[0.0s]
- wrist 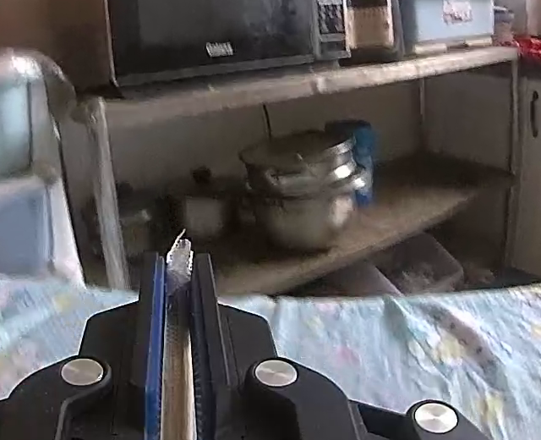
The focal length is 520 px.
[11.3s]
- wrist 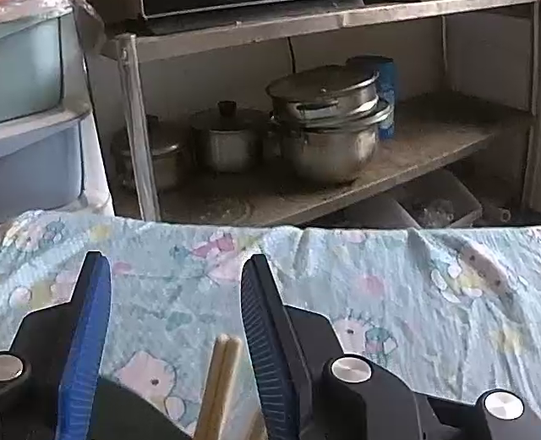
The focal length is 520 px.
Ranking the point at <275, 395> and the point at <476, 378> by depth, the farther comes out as the point at <476, 378>.
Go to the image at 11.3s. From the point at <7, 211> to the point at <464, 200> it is 1.026 m.
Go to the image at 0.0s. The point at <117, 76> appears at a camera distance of 0.695 m.
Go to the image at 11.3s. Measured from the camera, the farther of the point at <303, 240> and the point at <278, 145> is the point at <278, 145>.
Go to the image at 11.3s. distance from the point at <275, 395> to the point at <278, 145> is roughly 1.062 m
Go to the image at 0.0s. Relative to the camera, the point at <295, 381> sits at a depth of 0.080 m.
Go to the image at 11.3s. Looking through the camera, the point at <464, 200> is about 1.239 m away.
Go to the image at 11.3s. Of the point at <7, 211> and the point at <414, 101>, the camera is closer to the point at <7, 211>.
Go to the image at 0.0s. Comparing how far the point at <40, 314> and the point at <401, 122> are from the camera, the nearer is the point at <40, 314>.
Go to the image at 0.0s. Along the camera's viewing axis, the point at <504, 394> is 0.404 m out.
